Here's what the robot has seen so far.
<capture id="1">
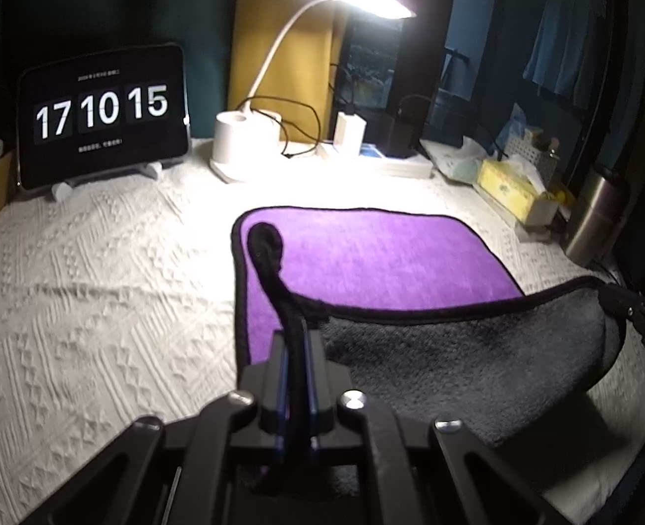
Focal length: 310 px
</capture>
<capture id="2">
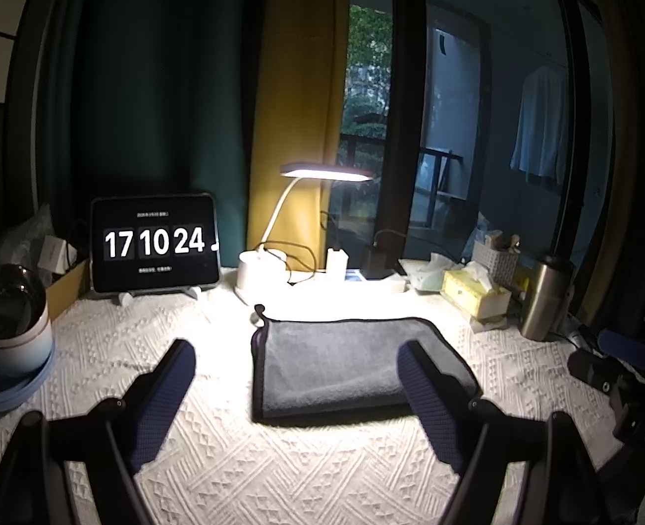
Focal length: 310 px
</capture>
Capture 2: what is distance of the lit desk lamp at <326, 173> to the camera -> approximately 15.9 inches
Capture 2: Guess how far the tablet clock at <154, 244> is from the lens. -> approximately 19.5 inches
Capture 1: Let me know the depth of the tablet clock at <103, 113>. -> approximately 11.1 inches
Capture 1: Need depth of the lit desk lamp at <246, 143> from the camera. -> approximately 14.2 inches
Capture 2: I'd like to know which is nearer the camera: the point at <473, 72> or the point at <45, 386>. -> the point at <45, 386>
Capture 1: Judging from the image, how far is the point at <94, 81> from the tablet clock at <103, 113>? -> approximately 2.0 inches
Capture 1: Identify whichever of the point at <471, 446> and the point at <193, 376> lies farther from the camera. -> the point at <193, 376>
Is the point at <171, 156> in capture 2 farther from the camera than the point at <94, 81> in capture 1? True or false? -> true
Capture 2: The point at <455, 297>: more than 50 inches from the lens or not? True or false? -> false
